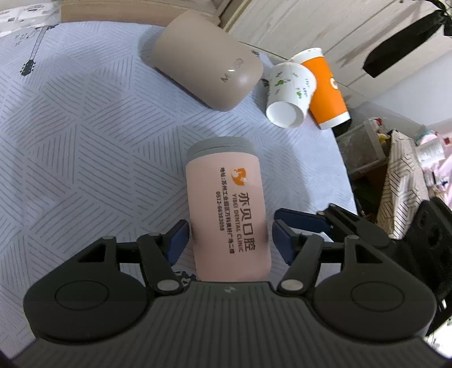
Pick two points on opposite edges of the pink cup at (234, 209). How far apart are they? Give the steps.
Actual size ≈ 5.4 cm
Edge pixels: (189, 214), (265, 206)
Size in pixels = √((265 − 189)² + (214 − 206)²) = 76 px
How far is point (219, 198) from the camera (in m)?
0.14
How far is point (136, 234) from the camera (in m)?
0.15
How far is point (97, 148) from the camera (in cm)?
15.5
